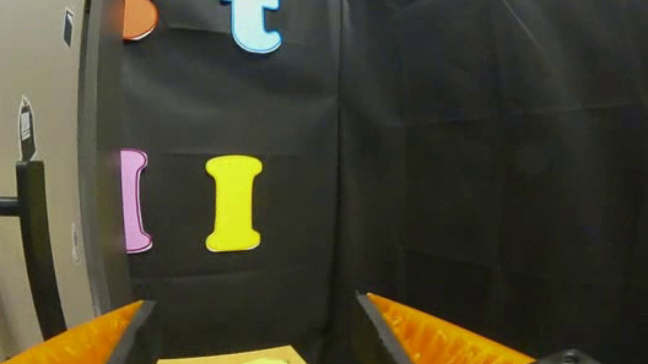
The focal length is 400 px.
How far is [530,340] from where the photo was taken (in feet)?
2.17

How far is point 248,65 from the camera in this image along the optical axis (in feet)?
3.65

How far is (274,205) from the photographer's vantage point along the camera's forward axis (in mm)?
1195

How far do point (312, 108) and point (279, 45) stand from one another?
0.25 meters

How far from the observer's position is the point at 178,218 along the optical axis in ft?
3.49

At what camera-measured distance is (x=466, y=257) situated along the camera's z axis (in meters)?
0.84

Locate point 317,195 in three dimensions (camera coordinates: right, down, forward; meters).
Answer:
(-0.020, 0.050, 1.261)

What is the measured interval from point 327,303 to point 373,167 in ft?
1.87

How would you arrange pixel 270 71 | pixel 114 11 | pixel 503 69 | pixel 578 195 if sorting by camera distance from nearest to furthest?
pixel 114 11 < pixel 578 195 < pixel 503 69 < pixel 270 71

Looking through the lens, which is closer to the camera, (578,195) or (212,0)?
(578,195)

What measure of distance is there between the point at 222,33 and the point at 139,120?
0.39 metres

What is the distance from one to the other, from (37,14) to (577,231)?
81.5 cm

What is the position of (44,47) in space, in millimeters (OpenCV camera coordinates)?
(-225, -120, 243)

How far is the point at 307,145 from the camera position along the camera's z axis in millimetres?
1229

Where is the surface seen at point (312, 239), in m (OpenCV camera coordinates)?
(-0.033, 0.213, 1.269)

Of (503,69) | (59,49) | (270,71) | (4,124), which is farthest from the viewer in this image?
(270,71)

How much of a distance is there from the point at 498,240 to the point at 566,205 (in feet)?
0.59

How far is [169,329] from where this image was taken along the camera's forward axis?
1.09 metres

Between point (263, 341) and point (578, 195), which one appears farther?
point (263, 341)

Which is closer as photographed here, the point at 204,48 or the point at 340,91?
the point at 204,48

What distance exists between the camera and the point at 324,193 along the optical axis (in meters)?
1.27

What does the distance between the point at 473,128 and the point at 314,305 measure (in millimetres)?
850

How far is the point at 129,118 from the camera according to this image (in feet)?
3.17
